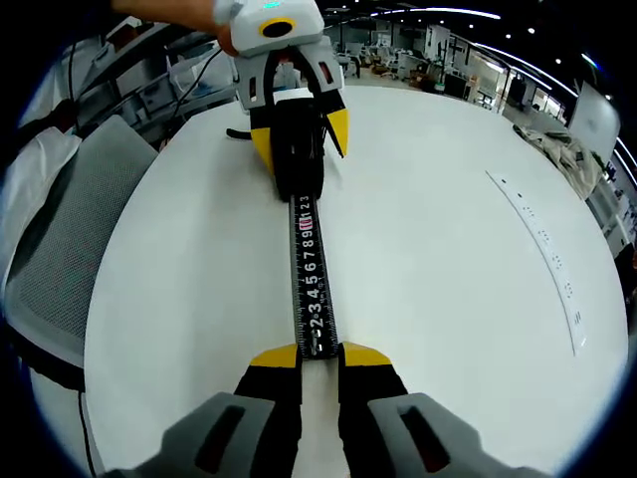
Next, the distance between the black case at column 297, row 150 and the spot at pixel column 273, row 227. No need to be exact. 0.07 m.
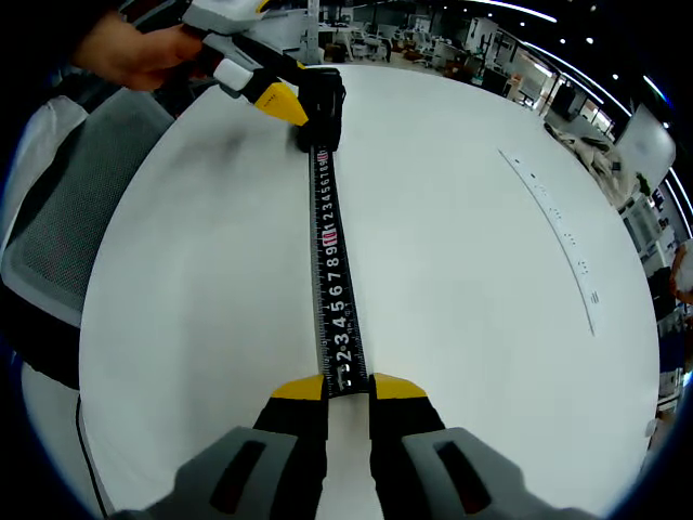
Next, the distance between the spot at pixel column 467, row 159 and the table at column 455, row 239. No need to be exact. 0.14 m.
